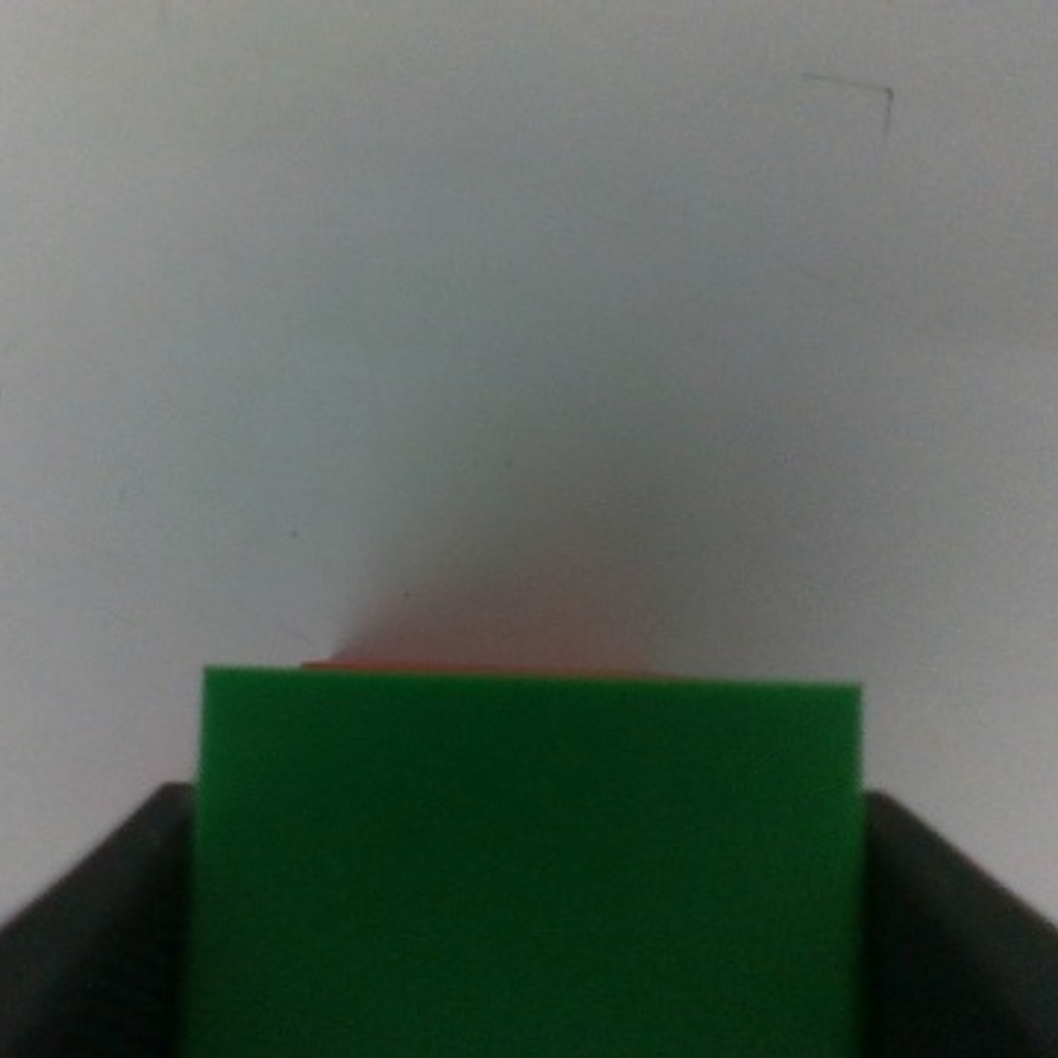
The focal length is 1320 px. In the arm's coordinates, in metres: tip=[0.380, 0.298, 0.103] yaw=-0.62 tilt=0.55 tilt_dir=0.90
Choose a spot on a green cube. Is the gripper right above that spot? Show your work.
Green cube: pixel (530, 853)
Spot straight below the gripper: (506, 894)
Offset right in the picture: about 0.000 m
Offset up in the picture: about 0.005 m
Picture right, in the arm's axes = (cos(yaw), sin(yaw)) = (cos(-0.62), sin(-0.62)) = (0.814, -0.581)
Picture up, in the arm's axes = (-sin(yaw), cos(yaw)) = (0.581, 0.814)
Move = offset right * picture right + offset up * picture up = 0.000 * (0.814, -0.581) + 0.005 * (0.581, 0.814) = (0.003, 0.004) m
Target = tip + move = (0.380, 0.298) + (0.003, 0.004) = (0.383, 0.302) m
Length of the move = sqrt(0.003^2 + 0.004^2) = 0.005 m
Lined up (within 0.02 m)? 0.005 < 0.02, so yes
